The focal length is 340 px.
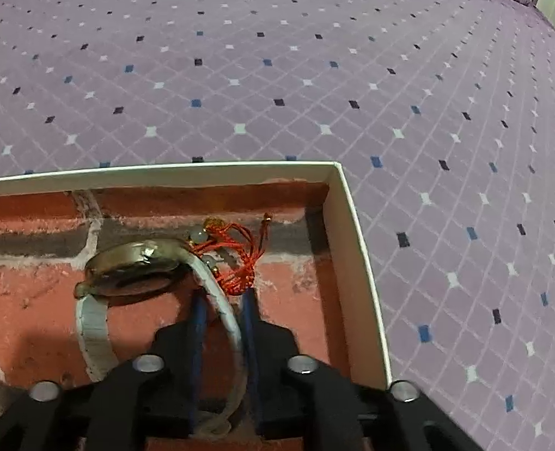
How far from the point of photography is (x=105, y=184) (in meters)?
0.14

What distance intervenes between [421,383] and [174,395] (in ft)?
0.40

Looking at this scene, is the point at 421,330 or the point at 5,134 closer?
the point at 421,330

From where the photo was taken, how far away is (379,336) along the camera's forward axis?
0.364 feet

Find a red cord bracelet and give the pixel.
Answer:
(238, 251)

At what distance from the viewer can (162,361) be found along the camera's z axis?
7.2 centimetres

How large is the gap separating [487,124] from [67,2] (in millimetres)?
515

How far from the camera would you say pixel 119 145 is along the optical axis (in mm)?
181

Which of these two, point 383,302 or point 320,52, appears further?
point 320,52

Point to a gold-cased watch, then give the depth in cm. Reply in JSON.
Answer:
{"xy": [138, 267], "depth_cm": 10.9}

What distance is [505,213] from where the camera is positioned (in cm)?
19.5

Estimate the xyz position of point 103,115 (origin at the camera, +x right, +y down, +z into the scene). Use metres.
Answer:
(-0.113, -0.073, 0.192)

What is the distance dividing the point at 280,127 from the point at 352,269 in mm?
106

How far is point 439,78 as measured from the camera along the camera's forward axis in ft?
0.88

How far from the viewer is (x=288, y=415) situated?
0.208 feet

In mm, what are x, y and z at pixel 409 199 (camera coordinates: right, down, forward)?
(78, -15, 188)

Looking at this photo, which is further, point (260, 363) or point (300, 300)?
point (300, 300)

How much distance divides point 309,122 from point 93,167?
13.5 centimetres

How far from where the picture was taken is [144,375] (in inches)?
2.61
